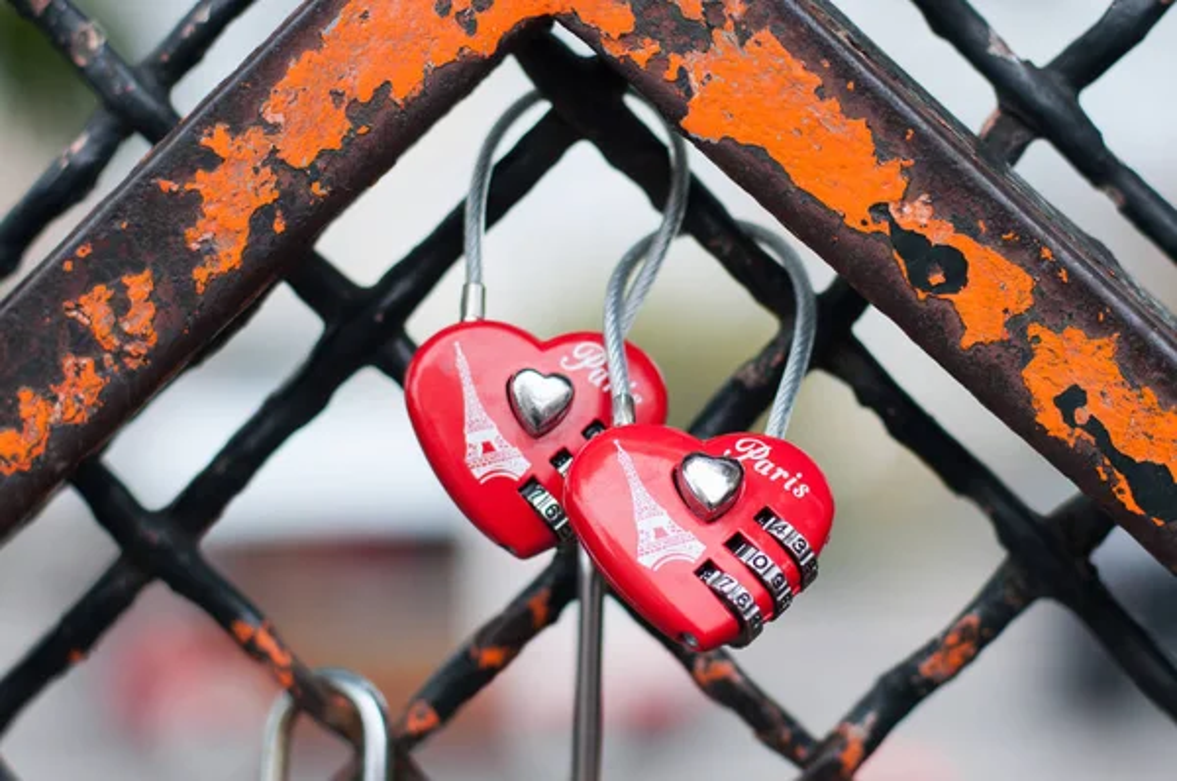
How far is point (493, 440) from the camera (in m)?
0.451
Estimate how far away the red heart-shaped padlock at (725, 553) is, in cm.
43.1
